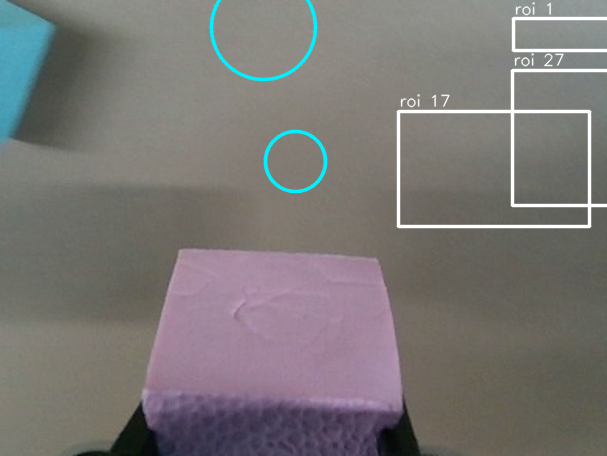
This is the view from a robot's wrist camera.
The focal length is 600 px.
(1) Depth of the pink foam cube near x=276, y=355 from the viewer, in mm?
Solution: About 145 mm
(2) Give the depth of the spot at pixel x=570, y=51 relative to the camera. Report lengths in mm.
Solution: About 285 mm
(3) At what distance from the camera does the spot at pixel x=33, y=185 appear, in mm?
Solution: About 303 mm
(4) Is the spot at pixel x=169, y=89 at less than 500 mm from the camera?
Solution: Yes
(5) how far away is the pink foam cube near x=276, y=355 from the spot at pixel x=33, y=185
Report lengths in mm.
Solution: About 211 mm
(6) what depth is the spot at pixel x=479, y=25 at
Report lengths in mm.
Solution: About 280 mm
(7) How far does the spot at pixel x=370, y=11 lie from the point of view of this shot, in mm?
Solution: About 276 mm
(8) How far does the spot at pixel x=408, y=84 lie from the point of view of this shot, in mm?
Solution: About 289 mm
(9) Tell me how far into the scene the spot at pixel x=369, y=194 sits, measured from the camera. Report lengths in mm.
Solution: About 309 mm
